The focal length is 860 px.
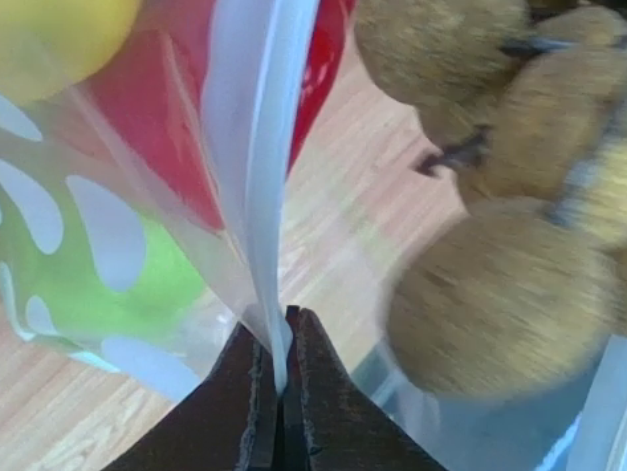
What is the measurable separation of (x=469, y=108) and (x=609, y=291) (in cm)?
3.4

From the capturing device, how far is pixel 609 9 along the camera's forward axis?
132mm

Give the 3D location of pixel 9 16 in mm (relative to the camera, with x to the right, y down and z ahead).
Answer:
(-62, -45, 173)

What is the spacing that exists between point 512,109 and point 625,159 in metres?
0.02

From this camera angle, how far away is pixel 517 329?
106 millimetres

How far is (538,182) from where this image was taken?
0.11 metres

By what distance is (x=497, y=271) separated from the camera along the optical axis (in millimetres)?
107

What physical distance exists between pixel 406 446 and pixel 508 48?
0.206 ft

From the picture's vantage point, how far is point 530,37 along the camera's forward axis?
0.411ft

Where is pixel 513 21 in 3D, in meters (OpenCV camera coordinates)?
(0.029, -0.031, 0.125)

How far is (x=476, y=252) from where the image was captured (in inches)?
4.28

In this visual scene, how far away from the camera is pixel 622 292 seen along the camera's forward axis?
11.9 cm

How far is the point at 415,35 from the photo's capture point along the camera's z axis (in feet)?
0.41

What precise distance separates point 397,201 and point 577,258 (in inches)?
12.20

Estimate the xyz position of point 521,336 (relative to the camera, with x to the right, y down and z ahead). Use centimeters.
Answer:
(2.5, 1.2, 10.6)

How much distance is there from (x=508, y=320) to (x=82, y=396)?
27.8cm

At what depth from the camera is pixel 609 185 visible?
0.11 metres
